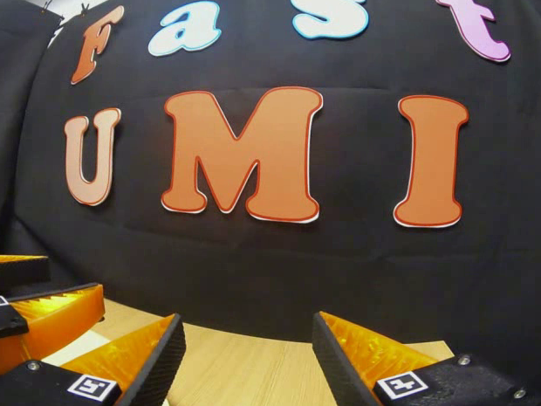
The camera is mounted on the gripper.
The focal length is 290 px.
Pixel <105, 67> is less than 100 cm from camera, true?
Yes
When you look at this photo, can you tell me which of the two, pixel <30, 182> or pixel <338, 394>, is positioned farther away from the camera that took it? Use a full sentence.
Comparing pixel <338, 394> and pixel <30, 182>, the more distant object is pixel <30, 182>.
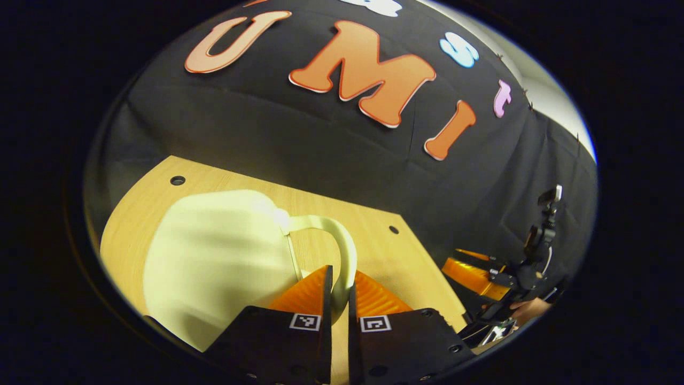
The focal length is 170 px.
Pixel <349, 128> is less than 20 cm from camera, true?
No
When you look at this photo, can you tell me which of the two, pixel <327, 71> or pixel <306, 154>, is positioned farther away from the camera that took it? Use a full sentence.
Comparing pixel <306, 154> and pixel <327, 71>, the more distant object is pixel <306, 154>.
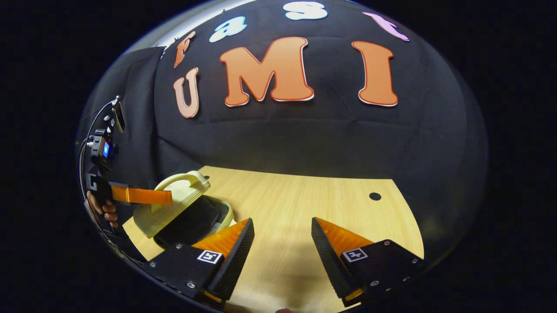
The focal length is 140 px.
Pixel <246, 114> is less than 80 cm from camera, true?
Yes
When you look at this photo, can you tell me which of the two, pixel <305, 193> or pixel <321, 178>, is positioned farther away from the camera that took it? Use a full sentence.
Comparing pixel <321, 178> and pixel <305, 193>, the more distant object is pixel <321, 178>.
